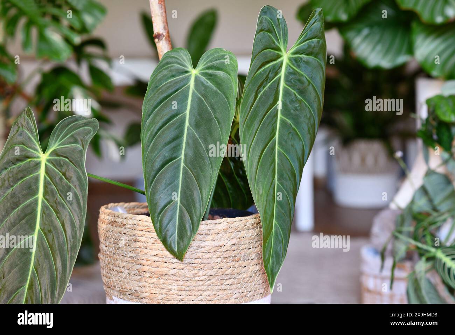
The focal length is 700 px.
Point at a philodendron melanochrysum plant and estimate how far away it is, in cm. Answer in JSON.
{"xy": [209, 122], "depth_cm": 68.9}
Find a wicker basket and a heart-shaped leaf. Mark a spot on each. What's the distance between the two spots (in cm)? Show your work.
Wicker basket: pixel (173, 277), depth ≈ 71.1 cm
Heart-shaped leaf: pixel (280, 122), depth ≈ 68.9 cm
Difference across the image ≈ 19.0 cm
Depth difference = 71.1 - 68.9 = 2.2 cm
Total distance = √(difference across the image² + depth difference²) = √(19.0² + 2.2²) = 19.1 cm
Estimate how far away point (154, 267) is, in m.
0.713
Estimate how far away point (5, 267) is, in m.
0.671
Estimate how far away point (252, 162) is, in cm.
68.3
